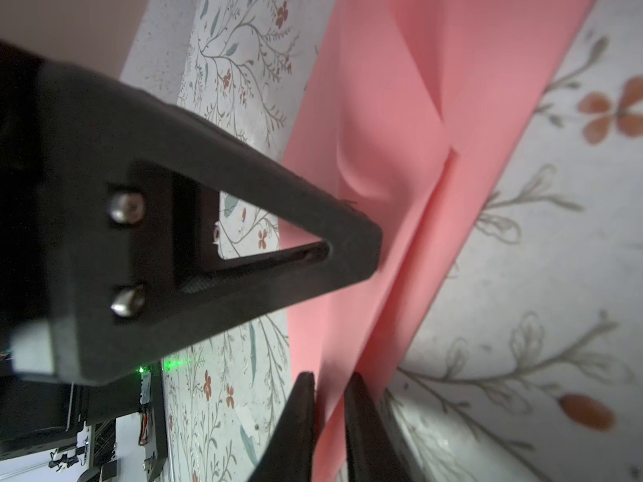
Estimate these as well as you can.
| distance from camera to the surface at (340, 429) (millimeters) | 96 |
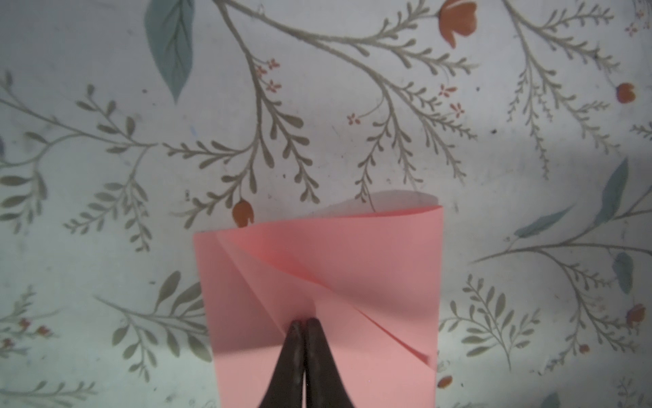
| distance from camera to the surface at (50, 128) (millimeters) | 75 |
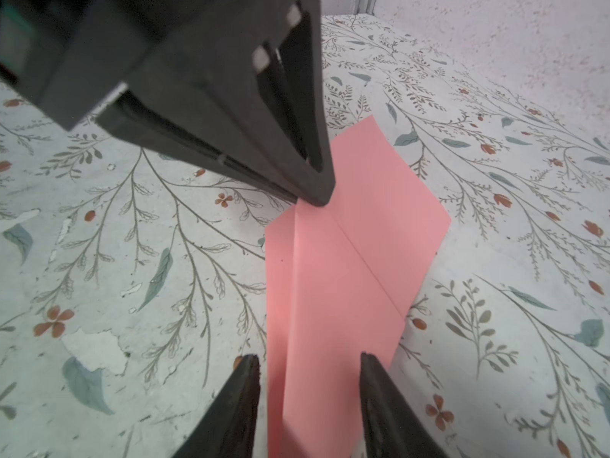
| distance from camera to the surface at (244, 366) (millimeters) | 85 |
